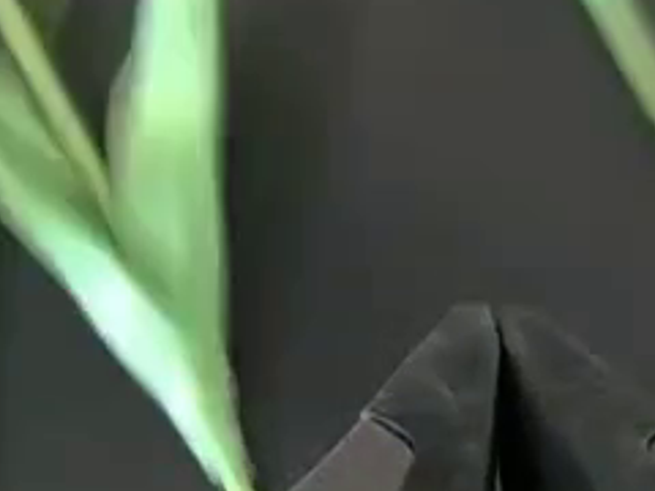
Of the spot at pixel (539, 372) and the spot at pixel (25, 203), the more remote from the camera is the spot at pixel (25, 203).
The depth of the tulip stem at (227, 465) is 15.1 centimetres.
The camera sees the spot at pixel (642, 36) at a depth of 15.6 centimetres.
